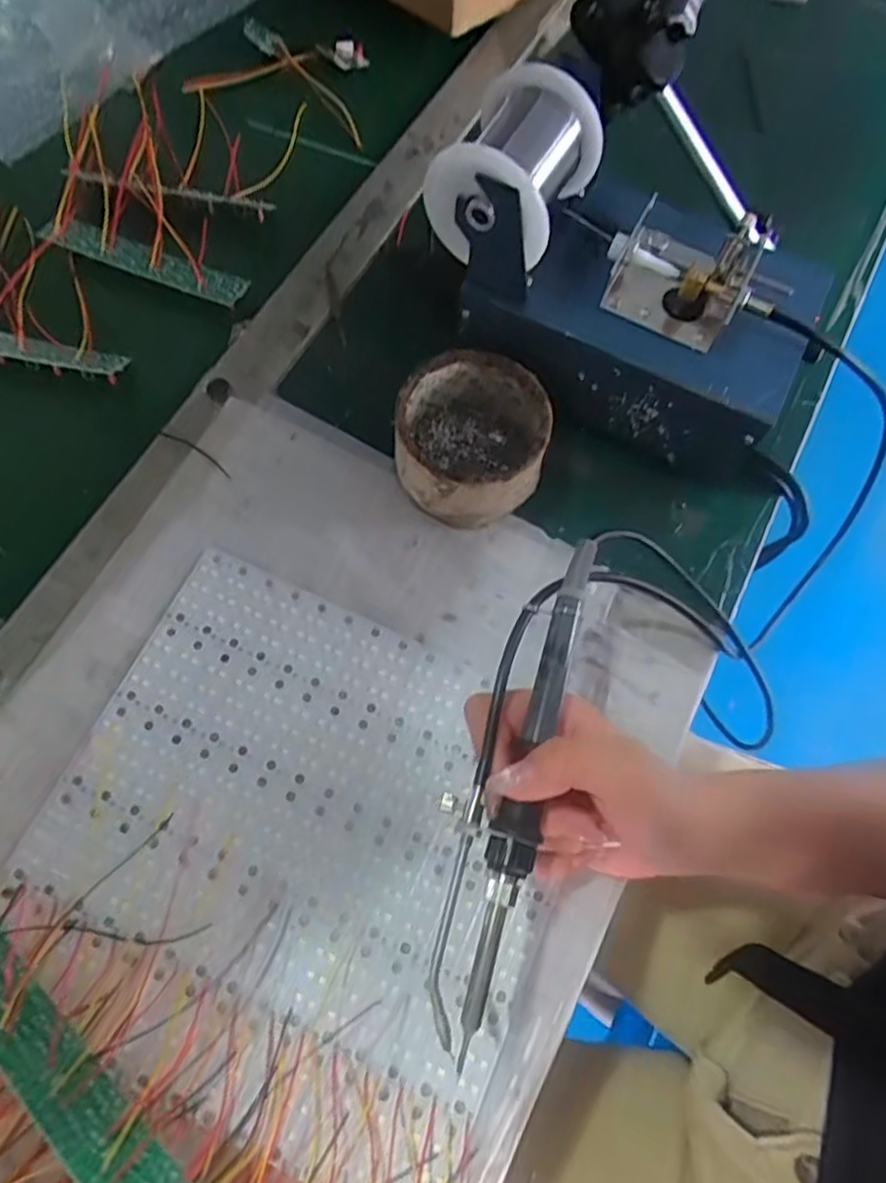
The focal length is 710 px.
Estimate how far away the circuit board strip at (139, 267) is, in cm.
45.2
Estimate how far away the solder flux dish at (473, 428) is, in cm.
39.4
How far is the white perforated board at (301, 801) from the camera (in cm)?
34.7
